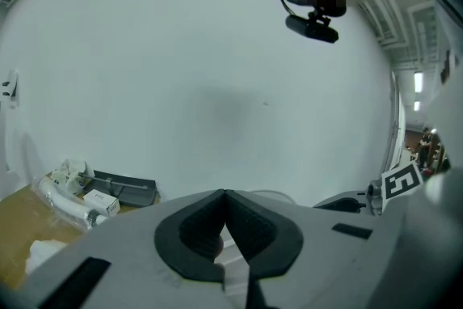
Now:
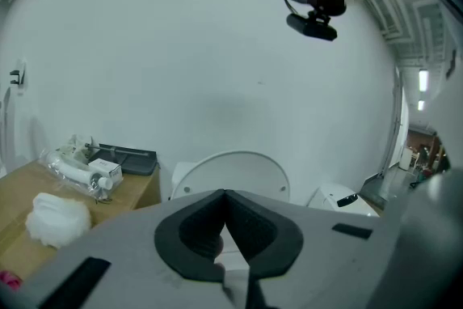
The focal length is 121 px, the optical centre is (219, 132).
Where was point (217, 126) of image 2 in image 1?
[221, 153]
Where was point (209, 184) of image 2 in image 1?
hidden
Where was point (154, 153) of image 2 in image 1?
[153, 182]
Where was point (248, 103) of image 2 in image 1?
[254, 127]
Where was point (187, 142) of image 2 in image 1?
[189, 171]
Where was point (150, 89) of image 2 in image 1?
[147, 113]
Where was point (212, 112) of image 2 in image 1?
[216, 138]
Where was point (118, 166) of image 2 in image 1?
[115, 199]
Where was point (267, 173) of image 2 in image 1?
hidden
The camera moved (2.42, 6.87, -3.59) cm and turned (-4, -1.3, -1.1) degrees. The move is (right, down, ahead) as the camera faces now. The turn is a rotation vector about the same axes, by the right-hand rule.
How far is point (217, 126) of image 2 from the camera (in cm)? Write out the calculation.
Same point in image 1: (221, 153)
Lens distortion: small
Corrected for the turn = (221, 153) rotated by (4, 1.3, 1.1) degrees = (223, 144)
Shift in y = 144 - 126 = 18 px
Pixels from centre = 144 - 132 = 12 px
Depth = (focal length · move down - pixels from centre · move ahead) / shift = (121 · 6.87 - 12 · (-3.59)) / 18 = (831.27 - (-43.08)) / 18 = 874.35 / 18 = 48.6 cm
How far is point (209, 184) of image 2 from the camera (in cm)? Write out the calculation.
Same point in image 1: hidden, so can't triangulate
Depth ≈ 28.7 cm
